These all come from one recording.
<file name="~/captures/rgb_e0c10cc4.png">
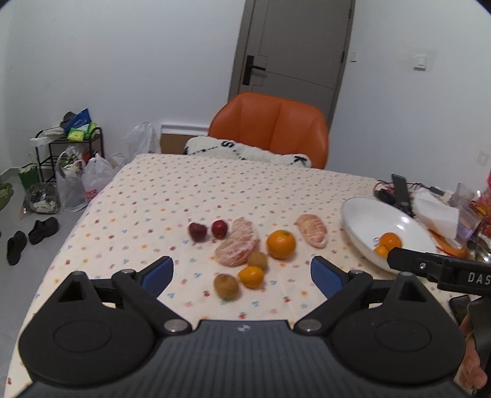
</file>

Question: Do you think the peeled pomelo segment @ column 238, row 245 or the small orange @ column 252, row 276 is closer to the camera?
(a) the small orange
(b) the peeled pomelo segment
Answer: a

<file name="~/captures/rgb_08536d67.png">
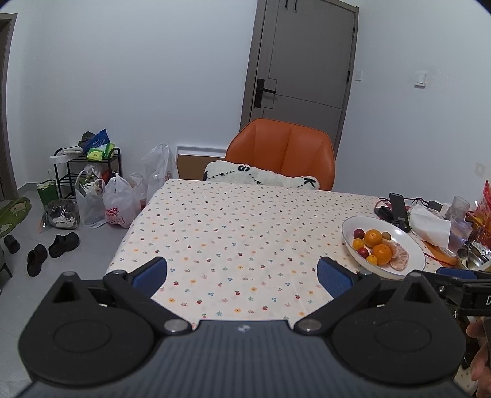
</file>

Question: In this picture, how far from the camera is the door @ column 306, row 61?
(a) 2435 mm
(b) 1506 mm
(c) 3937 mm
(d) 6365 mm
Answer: b

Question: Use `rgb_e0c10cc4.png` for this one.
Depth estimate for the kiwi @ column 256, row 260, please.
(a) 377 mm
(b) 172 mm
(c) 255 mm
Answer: c

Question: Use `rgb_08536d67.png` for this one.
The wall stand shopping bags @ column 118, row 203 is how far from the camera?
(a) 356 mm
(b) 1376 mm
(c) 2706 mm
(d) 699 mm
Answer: b

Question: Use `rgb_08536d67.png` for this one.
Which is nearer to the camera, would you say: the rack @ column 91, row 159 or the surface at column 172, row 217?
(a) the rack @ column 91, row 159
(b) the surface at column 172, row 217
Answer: b

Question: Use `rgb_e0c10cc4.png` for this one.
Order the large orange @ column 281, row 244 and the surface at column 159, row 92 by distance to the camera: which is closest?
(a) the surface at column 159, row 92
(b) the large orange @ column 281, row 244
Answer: b

